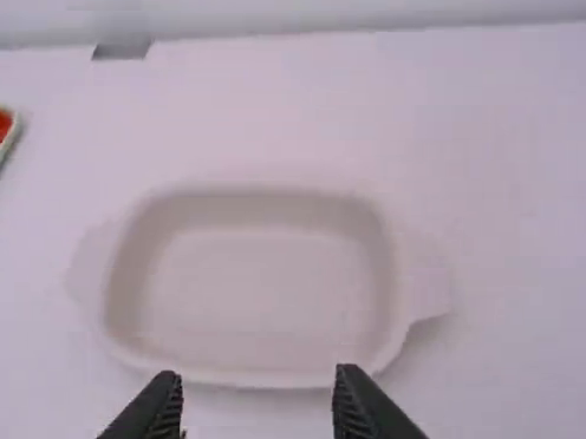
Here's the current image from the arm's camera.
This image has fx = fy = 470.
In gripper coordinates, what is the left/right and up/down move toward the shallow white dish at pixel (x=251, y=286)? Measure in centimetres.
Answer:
Left 0.6 centimetres; down 11.1 centimetres.
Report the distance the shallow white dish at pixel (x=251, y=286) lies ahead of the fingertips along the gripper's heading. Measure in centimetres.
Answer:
Approximately 20.7 centimetres.
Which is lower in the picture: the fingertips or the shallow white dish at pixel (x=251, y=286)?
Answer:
The fingertips.
